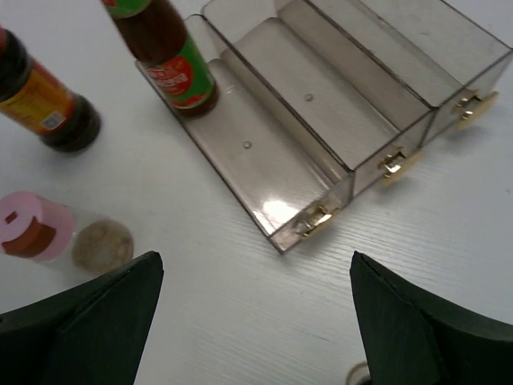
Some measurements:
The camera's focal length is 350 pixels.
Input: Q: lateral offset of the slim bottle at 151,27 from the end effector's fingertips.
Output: Left: 8.5 cm.
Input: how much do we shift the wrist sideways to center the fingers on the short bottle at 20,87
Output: Left: 20.7 cm.
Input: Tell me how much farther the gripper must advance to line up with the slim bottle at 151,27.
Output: About 19.7 cm.
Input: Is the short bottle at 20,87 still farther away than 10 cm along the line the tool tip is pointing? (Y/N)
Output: Y.
